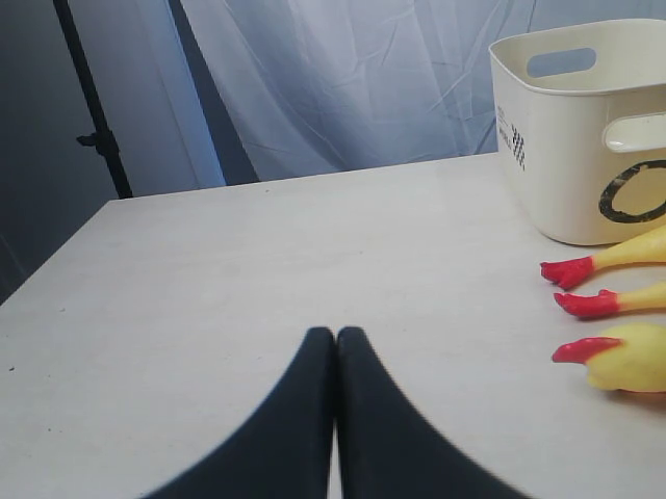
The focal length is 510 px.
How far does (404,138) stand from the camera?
846 mm

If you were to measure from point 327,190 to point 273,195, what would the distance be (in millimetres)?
72

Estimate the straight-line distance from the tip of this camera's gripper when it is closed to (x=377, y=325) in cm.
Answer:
30.2

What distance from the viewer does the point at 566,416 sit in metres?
0.315

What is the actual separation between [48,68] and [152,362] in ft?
2.662

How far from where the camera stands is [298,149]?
37.18 inches

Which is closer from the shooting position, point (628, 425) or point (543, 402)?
point (628, 425)

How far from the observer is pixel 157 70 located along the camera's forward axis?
3.341ft

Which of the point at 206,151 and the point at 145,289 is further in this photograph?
the point at 206,151

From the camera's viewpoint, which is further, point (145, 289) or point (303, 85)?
point (303, 85)

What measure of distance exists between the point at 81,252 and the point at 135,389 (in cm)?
28.4

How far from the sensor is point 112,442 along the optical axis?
35.9 cm

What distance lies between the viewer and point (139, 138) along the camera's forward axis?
3.663ft

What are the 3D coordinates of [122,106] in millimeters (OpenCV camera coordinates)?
(-439, -252, 1083)

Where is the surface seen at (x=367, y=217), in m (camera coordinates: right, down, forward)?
(0.041, -0.010, 0.575)

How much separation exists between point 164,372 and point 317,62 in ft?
1.864

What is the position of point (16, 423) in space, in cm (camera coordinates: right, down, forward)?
(-23.8, 14.9, 39.0)

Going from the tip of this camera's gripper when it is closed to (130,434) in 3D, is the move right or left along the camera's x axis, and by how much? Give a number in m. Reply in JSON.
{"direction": "left", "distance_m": 0.143}

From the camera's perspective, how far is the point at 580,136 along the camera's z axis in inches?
15.72

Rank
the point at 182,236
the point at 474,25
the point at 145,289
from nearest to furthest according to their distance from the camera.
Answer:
the point at 145,289, the point at 182,236, the point at 474,25

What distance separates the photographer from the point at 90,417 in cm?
38.3

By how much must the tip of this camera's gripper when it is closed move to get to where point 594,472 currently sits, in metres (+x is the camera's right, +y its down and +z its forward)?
(0.142, 0.103, 0.163)

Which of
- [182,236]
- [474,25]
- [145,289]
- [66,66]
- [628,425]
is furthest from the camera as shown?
[66,66]

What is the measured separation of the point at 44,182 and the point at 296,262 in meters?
0.867

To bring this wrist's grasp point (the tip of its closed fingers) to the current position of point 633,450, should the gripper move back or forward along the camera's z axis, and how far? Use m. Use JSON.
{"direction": "forward", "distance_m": 0.170}

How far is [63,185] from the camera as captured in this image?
3.697 ft

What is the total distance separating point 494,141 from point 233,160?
514 mm
